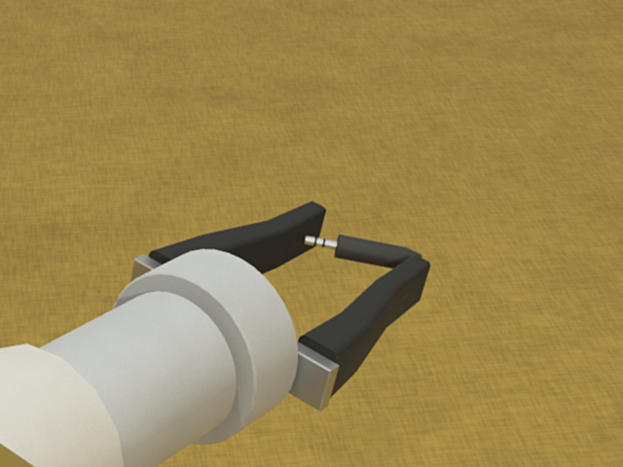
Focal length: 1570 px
Q: Estimate depth: the point at (54, 377). Report lengths in inches.
A: The camera depth at the point at (54, 377) is 18.6 in.
Q: Answer this for the image: the plug at (364, 250) closer to the camera than the point at (205, 26)? (Y/N)
A: Y
Q: Estimate depth: the point at (222, 227). Report lengths in inches.
A: The z-distance from the camera to the point at (222, 227) is 44.0 in.
Q: If I'm looking through this camera, how far away is the point at (310, 430)? Report lengths in inches.
A: The point at (310, 430) appears at a camera distance of 35.5 in.
Q: Length of the straight line joining the point at (310, 430) and the point at (205, 26)? Report lengths in inches.
A: In the real scene, the point at (310, 430) and the point at (205, 26) are separated by 25.8 in, point to point.
Q: Give the 3D distance separating the point at (54, 377) and the plug at (364, 250). Report lengths in inches.
A: The Euclidean distance from the point at (54, 377) to the plug at (364, 250) measures 7.9 in.
Q: Farther one, the point at (201, 278) or the point at (329, 241)?
A: Out of the point at (201, 278) and the point at (329, 241), the one further from the camera is the point at (329, 241).
Q: Measure the point at (329, 241) to the point at (373, 249), straight line. Report lengths in inches.
A: Between the point at (329, 241) and the point at (373, 249), the distance is 0.7 in.
